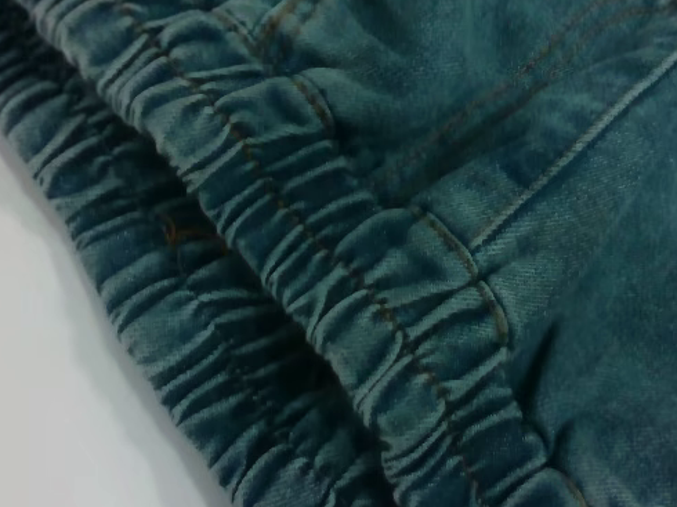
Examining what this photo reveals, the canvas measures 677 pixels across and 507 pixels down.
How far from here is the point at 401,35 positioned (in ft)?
0.751

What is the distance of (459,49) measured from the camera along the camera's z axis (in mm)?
233

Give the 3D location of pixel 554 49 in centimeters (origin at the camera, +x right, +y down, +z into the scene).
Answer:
(6.1, -5.8, 24.4)

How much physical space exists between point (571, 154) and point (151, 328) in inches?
4.56

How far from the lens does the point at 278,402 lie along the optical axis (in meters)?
0.181

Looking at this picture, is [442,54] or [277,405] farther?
[442,54]

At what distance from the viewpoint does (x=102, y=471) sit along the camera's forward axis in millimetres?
176

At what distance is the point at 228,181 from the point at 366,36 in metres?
0.063

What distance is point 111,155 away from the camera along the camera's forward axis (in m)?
0.196

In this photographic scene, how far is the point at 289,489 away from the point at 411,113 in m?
0.102

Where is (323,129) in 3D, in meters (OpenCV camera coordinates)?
(-0.004, -0.030, 0.205)

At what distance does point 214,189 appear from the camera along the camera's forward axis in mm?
191

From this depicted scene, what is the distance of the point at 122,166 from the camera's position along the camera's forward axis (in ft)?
0.641

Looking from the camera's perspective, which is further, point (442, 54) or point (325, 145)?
point (442, 54)

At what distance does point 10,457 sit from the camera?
0.172 m

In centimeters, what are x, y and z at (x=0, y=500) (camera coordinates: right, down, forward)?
(-6.8, 5.0, 16.8)

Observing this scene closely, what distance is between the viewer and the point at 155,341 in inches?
7.08

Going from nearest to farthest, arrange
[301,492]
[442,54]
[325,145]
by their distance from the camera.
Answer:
[301,492] < [325,145] < [442,54]

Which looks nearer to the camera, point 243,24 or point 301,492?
point 301,492

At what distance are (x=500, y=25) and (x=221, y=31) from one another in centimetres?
8.1

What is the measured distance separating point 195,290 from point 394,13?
0.322ft

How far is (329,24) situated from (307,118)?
0.120 ft

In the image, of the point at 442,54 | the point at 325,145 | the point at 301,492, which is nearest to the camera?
the point at 301,492
